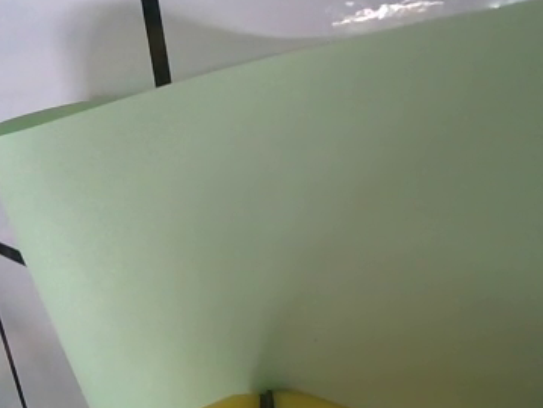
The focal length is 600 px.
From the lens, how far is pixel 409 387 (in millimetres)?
74

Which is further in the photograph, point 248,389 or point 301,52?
point 248,389

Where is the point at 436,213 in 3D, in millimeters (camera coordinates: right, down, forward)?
(17, 1, 63)

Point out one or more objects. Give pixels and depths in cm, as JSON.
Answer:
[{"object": "sheet", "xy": [350, 228], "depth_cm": 7.0}]

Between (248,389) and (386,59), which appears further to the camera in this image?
(248,389)

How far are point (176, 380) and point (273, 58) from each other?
0.063 meters

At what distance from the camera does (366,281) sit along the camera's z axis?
2.82 inches

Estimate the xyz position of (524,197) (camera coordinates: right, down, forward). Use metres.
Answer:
(0.024, -0.001, 0.056)

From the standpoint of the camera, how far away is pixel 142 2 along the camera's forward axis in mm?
84

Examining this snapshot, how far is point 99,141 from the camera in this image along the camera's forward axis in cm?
9.4

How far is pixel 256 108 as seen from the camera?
73 millimetres

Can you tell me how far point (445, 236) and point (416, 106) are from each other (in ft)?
0.046

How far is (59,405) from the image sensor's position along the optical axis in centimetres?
16.3

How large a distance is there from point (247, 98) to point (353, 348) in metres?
0.034

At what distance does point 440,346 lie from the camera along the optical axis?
2.69 inches

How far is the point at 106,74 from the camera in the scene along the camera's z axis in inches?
3.76
